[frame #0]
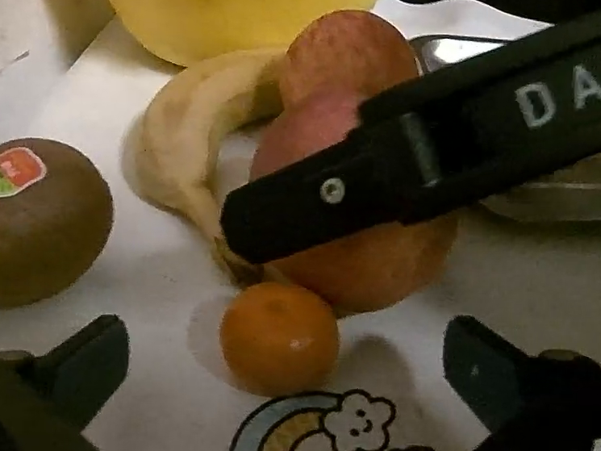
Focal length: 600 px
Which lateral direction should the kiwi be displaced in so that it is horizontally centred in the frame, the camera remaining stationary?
right
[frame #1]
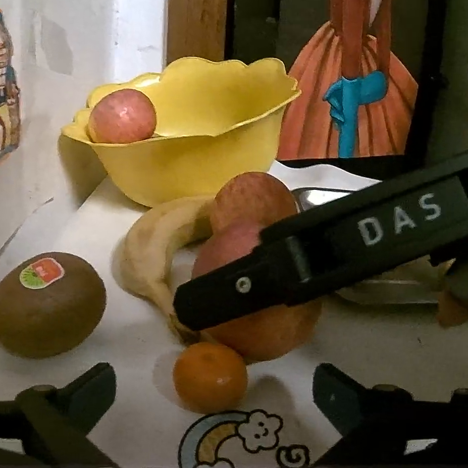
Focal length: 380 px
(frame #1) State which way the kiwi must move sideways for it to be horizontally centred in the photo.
right
